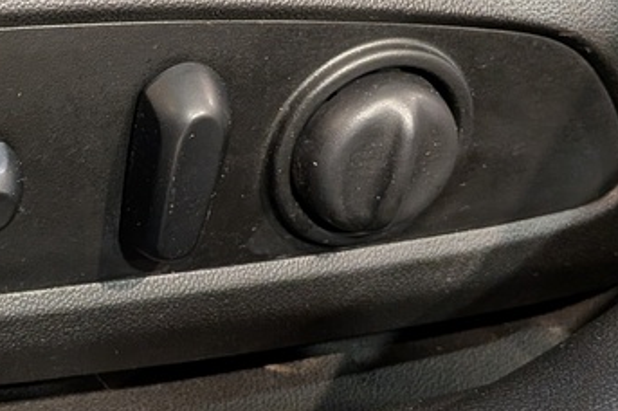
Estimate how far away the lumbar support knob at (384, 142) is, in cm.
34.8
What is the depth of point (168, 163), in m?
0.317
